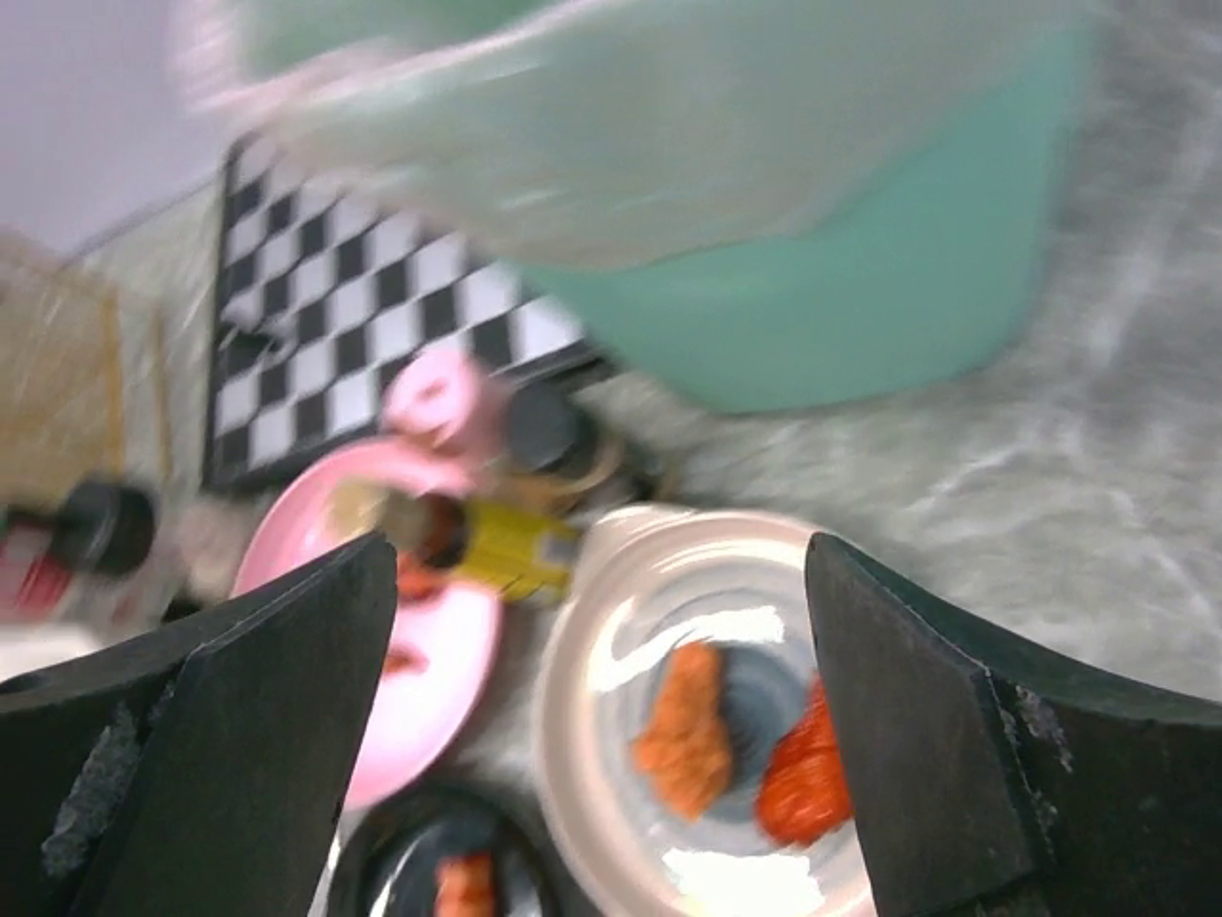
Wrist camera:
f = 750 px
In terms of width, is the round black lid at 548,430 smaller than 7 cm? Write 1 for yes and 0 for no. 1
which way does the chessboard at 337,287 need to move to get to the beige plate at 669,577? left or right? right
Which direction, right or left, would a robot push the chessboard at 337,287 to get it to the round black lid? right
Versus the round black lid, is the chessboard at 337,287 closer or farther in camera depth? farther
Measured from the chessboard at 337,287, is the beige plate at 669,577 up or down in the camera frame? down
